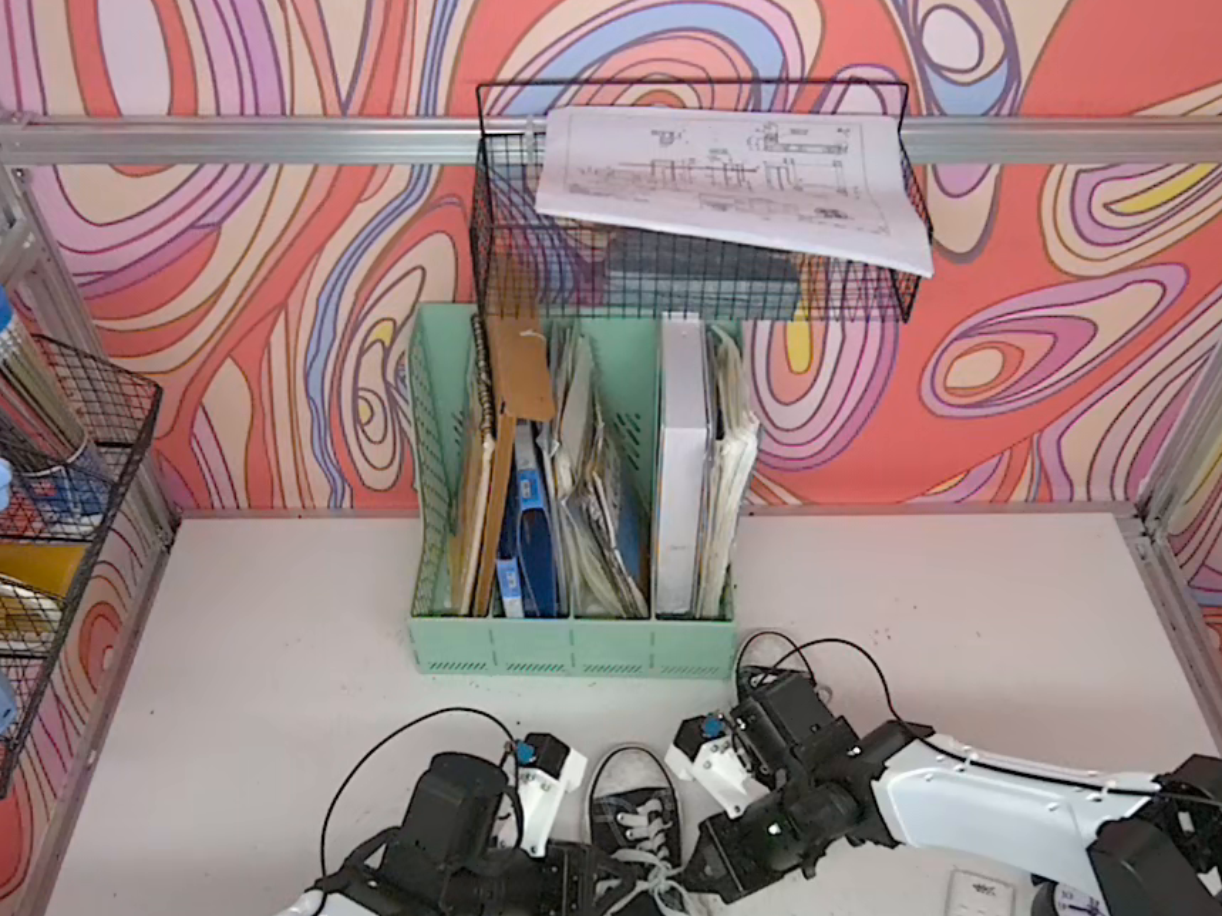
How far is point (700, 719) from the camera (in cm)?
88.0
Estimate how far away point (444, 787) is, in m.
0.69
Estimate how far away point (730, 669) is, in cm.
105.7
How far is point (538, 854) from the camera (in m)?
0.79
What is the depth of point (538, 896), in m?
0.77
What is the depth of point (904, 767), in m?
0.67
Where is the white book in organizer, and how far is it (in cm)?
(675, 593), 109.8 cm
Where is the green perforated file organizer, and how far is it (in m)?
(441, 642), 1.040 m
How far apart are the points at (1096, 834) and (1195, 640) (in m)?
0.76
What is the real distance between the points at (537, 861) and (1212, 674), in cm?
80.4
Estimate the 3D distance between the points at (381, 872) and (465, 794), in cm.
8.6
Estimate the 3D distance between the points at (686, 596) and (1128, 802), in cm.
61.5
